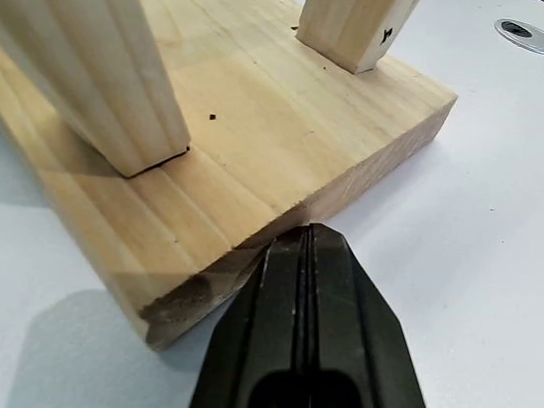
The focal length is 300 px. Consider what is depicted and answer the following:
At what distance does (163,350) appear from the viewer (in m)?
0.088

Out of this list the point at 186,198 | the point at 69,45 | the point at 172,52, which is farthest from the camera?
the point at 172,52

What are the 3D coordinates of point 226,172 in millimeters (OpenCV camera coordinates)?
(-14, -10, 94)

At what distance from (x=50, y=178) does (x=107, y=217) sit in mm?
21

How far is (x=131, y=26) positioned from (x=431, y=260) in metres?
0.117

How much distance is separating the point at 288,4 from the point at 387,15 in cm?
7.0

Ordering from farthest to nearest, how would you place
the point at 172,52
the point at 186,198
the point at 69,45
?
1. the point at 172,52
2. the point at 186,198
3. the point at 69,45

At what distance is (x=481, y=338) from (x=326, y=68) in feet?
0.411

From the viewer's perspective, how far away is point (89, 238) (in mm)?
77

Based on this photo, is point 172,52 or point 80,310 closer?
point 80,310

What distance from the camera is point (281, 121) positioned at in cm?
11.3

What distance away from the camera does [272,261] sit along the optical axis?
0.247 ft

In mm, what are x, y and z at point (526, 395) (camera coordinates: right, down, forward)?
(79, 60, 85)

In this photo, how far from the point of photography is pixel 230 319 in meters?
0.063

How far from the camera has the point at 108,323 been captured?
9.3 centimetres

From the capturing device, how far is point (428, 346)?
3.65 inches

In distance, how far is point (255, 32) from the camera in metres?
0.152

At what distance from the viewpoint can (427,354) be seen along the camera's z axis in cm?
9.1

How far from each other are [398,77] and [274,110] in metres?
0.072

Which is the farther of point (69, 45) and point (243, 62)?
point (243, 62)

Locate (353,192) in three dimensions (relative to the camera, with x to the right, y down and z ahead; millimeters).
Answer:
(33, -5, 120)

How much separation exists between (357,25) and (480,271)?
0.377ft

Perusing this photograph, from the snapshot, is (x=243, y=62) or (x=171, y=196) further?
(x=243, y=62)
